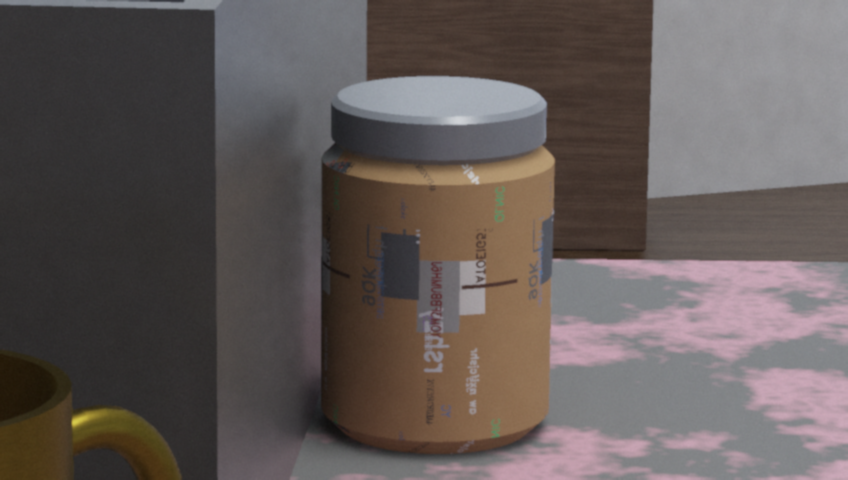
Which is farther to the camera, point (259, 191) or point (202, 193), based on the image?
point (259, 191)

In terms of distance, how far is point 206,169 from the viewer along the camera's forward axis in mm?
704

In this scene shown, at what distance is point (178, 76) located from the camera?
69.9 cm

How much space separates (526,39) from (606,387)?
2858 millimetres

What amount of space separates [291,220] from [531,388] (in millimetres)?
100

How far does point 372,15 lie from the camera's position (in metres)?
3.810

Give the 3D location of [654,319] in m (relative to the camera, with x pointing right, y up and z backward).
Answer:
(0.084, -0.029, -1.060)

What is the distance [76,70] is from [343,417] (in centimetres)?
24.1

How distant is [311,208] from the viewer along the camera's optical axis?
0.923 m

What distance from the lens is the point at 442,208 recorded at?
34.73 inches

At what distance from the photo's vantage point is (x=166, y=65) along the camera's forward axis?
698 mm

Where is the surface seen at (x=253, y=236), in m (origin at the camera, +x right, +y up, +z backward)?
(-0.046, 0.001, -0.780)

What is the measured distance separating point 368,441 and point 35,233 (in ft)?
0.740

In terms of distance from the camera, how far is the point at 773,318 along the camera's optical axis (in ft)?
3.488

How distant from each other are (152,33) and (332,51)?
28.0 cm

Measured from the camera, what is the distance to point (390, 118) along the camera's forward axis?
0.883 metres

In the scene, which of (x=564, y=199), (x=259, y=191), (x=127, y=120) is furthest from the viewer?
(x=564, y=199)

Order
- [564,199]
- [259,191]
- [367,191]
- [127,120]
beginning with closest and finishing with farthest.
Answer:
[127,120], [259,191], [367,191], [564,199]

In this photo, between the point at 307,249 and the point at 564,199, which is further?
the point at 564,199

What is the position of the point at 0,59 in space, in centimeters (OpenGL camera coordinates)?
(-10.2, 4.3, -70.1)

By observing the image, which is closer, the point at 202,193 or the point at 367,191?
the point at 202,193

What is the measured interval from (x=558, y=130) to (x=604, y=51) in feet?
0.398

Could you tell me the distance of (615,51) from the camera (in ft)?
12.539
